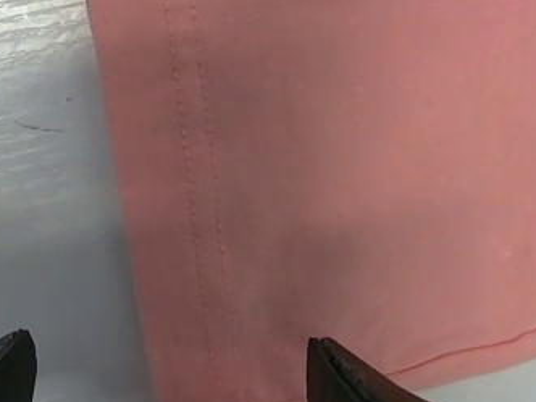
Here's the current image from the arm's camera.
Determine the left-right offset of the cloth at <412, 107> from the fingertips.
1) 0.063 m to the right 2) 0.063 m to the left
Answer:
1
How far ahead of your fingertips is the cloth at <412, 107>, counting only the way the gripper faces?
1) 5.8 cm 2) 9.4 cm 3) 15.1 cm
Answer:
1
